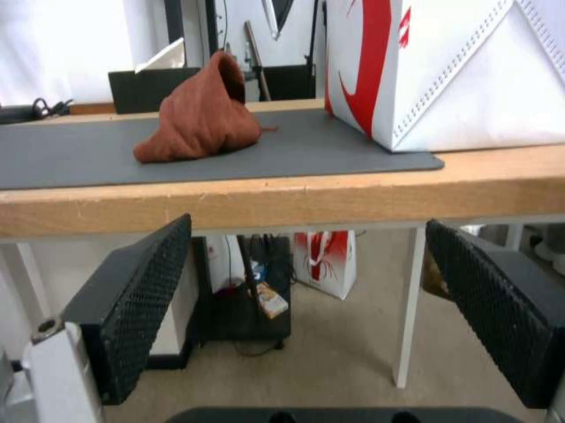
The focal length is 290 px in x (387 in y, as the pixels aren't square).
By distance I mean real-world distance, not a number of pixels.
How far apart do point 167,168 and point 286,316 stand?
1.013m

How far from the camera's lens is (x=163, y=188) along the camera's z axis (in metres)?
0.222

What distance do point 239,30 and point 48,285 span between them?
2.233 meters

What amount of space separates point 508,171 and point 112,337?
0.261 metres

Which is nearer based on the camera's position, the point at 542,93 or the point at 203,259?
the point at 542,93

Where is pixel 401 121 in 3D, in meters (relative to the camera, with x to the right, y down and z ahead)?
(0.105, -0.060, 0.254)

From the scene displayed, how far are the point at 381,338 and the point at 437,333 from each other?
0.782 feet

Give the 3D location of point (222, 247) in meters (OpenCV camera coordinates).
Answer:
(-0.263, 0.116, 1.238)

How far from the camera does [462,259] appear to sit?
0.100 m

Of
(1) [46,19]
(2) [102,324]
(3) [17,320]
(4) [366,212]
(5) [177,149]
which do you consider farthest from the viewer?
(3) [17,320]

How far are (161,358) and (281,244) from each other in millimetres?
779

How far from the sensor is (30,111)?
709mm

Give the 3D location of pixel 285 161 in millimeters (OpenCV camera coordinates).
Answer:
(2, -34, 261)

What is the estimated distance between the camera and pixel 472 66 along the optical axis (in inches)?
9.79

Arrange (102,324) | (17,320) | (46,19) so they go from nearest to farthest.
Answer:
(102,324), (46,19), (17,320)

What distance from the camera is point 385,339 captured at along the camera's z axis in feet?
3.908

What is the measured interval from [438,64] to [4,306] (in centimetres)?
144.6

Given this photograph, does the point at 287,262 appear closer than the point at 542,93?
No

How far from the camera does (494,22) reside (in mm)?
241

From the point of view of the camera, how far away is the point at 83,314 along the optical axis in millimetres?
66

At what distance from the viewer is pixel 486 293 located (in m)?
0.088

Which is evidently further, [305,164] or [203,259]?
[203,259]

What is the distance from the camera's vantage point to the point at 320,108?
597 millimetres
